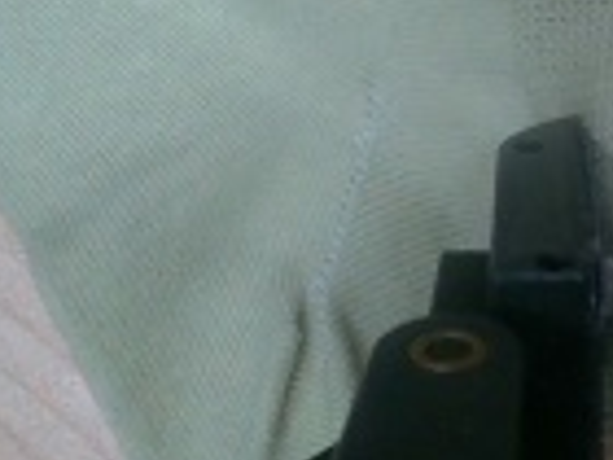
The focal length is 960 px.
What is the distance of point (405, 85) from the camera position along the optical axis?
0.326 ft

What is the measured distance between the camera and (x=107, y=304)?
10.8 centimetres

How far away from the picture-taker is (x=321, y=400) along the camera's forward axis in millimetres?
99

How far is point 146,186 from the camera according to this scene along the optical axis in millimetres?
108

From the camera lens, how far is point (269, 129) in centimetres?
10.4

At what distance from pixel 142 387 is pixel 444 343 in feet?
0.141

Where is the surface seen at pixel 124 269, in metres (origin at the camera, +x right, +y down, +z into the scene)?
(-0.018, 0.004, 0.107)

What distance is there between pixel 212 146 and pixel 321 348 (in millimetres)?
25

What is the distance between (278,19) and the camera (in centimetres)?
10.7

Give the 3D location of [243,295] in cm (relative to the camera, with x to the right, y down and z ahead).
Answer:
(-0.6, 0.7, 10.3)

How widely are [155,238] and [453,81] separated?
35 millimetres

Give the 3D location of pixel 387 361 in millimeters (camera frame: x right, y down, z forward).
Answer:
(6, 10, 71)

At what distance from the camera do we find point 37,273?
0.387 feet

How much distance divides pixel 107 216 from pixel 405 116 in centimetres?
3.4

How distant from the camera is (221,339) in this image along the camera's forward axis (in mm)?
103

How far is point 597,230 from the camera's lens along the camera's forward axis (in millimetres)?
82
